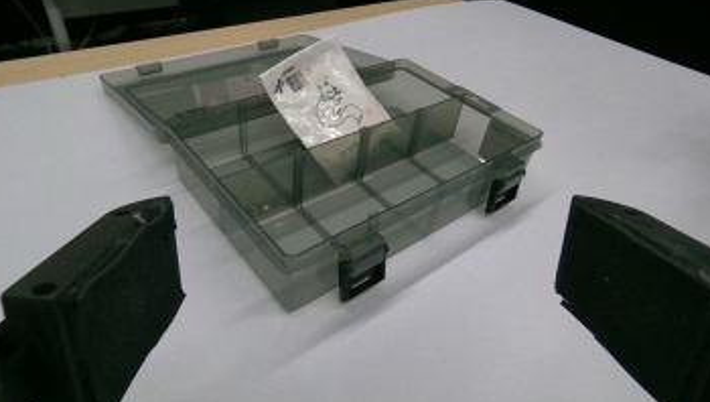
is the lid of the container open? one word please yes
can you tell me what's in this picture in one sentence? an open, see-through grey plastic box with dividers sits on a white surface with a small packet in it, between two black gripper fingers.
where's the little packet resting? it's sticking up out of the open plastic box with compartments.
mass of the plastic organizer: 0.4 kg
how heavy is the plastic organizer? the plastic organizer has a mass of 0.4 kg.
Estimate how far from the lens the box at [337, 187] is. About 28.1 centimetres
